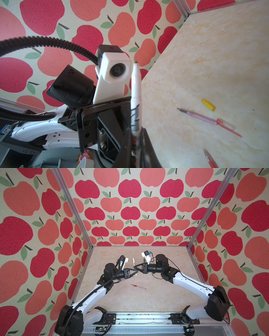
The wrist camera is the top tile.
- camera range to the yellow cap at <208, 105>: 0.290 meters
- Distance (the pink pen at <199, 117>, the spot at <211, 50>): 0.254 meters
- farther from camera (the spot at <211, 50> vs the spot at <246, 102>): the spot at <211, 50>
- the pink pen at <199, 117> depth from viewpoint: 0.295 meters
